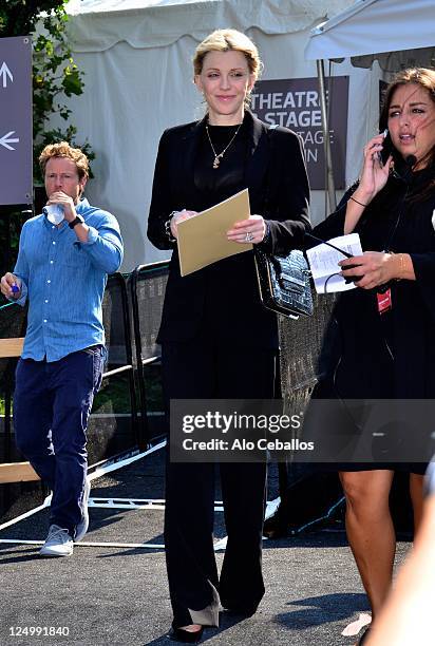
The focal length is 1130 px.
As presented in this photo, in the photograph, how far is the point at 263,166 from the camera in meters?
4.09

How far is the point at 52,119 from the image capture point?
12133mm

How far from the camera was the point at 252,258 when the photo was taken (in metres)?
4.12

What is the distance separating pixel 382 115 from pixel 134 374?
15.1 ft

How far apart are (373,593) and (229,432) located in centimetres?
95

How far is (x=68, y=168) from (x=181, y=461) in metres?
2.30

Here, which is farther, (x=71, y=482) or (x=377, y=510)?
(x=71, y=482)

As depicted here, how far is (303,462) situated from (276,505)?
0.27 metres

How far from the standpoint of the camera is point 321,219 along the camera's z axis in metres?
10.8

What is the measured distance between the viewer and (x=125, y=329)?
26.2 feet

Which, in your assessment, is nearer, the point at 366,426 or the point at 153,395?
the point at 366,426

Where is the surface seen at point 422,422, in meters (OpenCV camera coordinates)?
(0.66, 0.32, 3.60)

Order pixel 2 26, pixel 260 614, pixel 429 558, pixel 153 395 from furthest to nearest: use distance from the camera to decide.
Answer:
pixel 2 26, pixel 153 395, pixel 260 614, pixel 429 558

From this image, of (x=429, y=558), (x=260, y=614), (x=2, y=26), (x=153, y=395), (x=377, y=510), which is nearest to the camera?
(x=429, y=558)

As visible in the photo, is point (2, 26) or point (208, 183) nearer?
point (208, 183)

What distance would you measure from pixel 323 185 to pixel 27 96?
16.2 ft

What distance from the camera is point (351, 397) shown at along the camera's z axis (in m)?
3.65

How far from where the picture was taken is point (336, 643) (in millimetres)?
3961

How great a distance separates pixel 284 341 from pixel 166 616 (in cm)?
171

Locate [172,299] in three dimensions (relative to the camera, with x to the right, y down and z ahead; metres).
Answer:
(-0.16, -0.09, 4.12)

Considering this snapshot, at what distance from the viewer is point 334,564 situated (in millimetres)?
5133

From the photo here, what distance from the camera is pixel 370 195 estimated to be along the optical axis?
12.5 feet

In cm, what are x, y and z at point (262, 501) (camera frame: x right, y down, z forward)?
(17, 67, 423)
